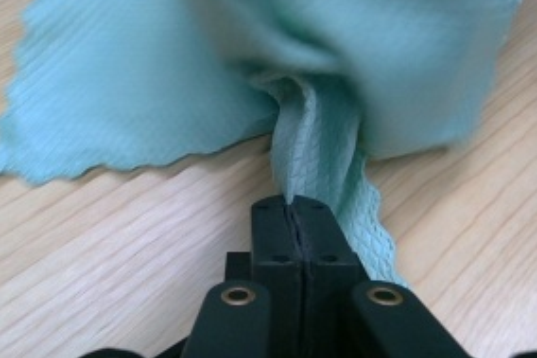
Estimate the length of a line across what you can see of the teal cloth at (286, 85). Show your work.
Real size ~ 15.9 cm
Opposite edges: (24, 14), (468, 135)
Size in the image = sqrt((468 - 24)**2 + (135 - 14)**2) = 460 px
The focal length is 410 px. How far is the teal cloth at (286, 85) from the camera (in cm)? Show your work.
Depth = focal length * real size / size in the image = 410 * 15.9 / 460 = 14.2 cm
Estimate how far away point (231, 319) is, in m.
0.066
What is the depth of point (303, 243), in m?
0.082
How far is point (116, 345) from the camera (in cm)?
10.7
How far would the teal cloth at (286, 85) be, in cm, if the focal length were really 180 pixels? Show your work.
Depth = focal length * real size / size in the image = 180 * 15.9 / 460 = 6.2 cm
